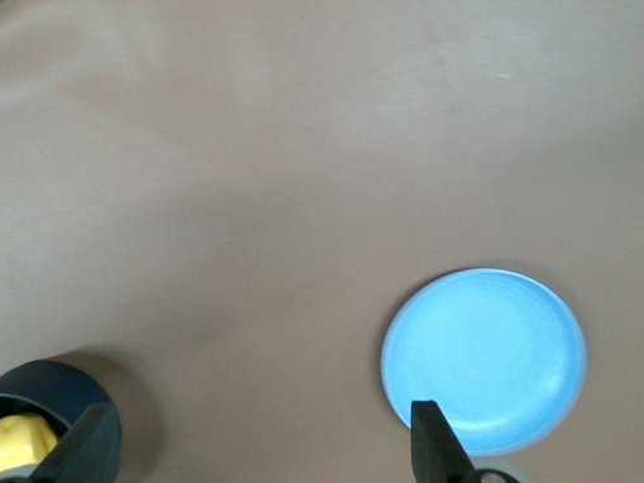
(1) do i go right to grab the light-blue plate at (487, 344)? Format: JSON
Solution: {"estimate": true}
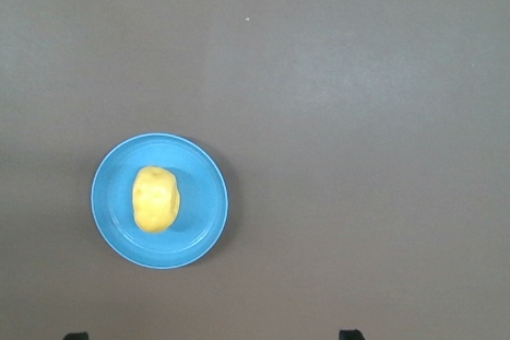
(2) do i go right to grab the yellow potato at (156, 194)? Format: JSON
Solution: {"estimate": false}
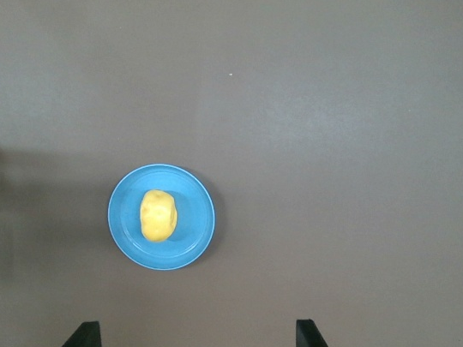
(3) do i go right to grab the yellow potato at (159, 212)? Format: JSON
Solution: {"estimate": false}
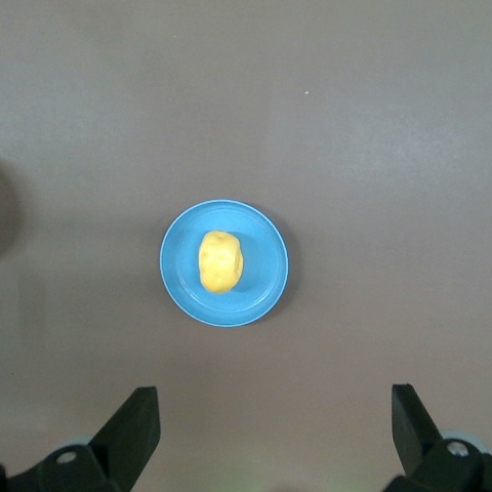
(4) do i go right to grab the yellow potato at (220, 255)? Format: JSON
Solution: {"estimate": false}
